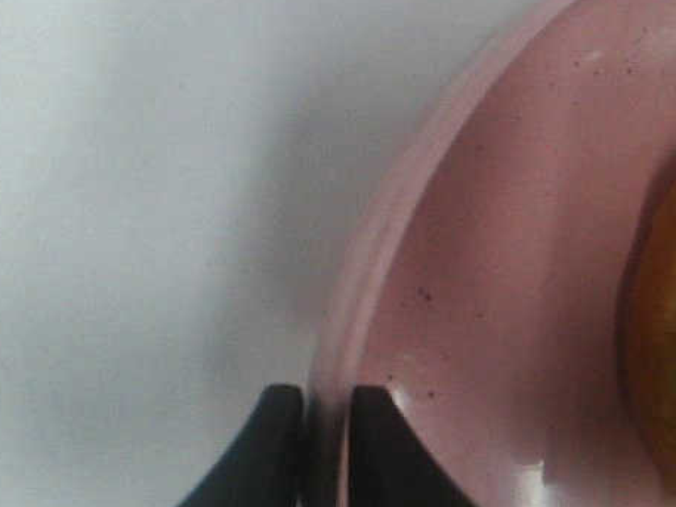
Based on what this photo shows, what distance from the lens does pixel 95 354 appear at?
14.3cm

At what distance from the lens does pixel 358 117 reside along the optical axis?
155mm

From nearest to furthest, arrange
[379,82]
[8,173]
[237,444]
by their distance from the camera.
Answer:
[237,444], [8,173], [379,82]

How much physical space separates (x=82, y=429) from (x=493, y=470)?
8.4 centimetres

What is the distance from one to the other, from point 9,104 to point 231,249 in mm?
48

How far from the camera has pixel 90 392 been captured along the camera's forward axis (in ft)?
0.471

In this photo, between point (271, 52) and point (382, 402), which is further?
point (271, 52)

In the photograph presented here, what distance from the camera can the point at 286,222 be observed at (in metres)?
0.153

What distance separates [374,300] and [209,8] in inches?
2.60

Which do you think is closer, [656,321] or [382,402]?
[382,402]

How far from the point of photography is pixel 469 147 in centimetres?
15.3

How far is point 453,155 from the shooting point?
0.152 m

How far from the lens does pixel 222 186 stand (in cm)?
14.8

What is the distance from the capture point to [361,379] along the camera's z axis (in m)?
0.149

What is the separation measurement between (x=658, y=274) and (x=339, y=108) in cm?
7.3

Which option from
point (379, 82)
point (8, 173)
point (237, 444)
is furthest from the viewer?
point (379, 82)

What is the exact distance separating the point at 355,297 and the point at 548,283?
0.042 m

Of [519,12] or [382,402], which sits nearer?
[382,402]

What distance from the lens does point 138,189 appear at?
14.2 centimetres

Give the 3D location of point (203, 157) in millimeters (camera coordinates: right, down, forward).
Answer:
(-27, -19, 146)

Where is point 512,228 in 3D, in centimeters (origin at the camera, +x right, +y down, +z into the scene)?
(3.7, -0.5, 15.6)

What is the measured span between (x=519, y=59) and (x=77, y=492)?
0.123m

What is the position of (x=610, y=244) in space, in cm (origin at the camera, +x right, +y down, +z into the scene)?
(5.8, -0.2, 16.0)
